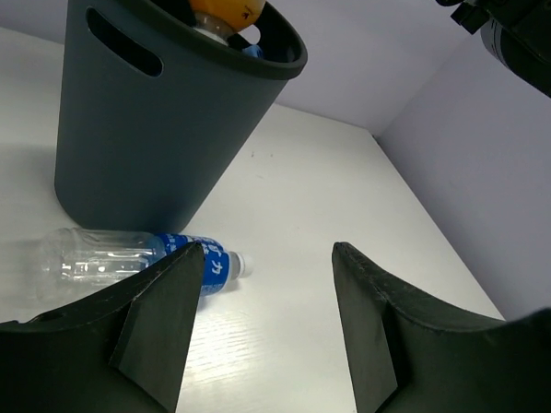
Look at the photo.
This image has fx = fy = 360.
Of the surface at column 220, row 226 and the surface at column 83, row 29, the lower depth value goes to the surface at column 83, row 29.
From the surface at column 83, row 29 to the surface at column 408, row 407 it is 28.0 cm.
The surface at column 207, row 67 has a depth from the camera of 23.8 cm.
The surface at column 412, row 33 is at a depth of 79.2 cm.
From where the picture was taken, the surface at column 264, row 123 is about 71.1 cm away.
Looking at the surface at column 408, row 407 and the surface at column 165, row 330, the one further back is the surface at column 165, row 330.
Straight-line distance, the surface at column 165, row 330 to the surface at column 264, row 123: 64.0 cm.
